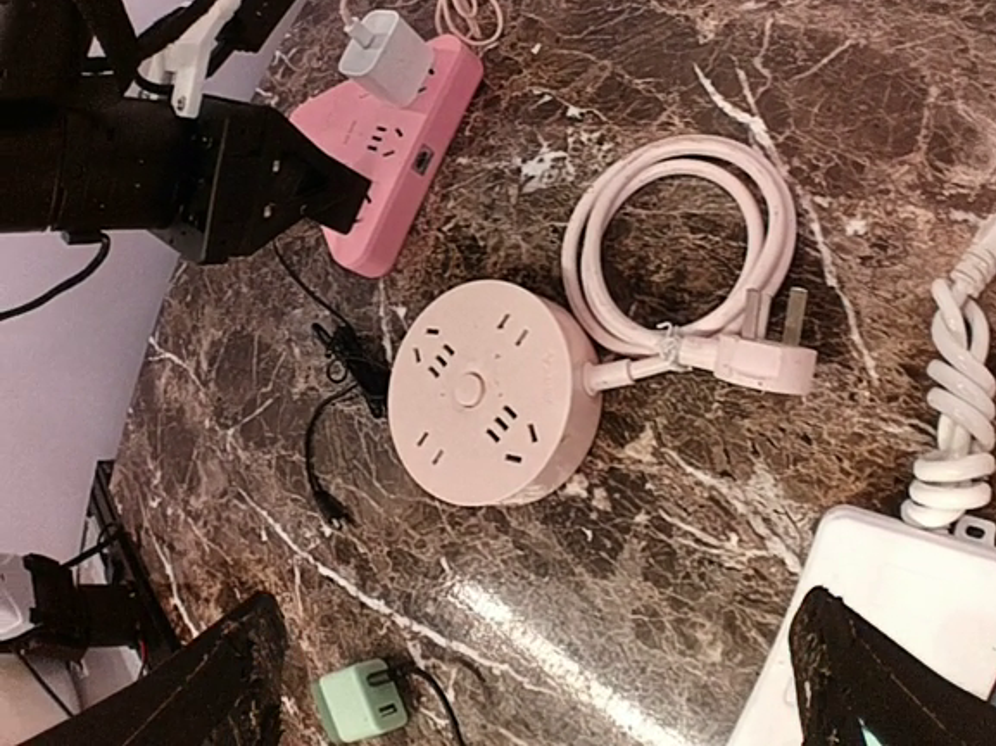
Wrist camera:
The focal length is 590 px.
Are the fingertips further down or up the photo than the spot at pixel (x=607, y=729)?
up
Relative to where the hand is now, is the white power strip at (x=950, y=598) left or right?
right
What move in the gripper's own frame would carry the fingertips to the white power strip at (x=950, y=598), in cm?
12.8cm to the right, then 4.8cm down, then 2.9cm forward
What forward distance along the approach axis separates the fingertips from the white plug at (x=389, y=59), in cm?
26.3cm
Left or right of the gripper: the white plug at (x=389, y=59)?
left
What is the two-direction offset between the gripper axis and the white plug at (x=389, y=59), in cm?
8.1cm to the left, then 9.5cm up
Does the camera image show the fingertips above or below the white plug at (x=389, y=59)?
below
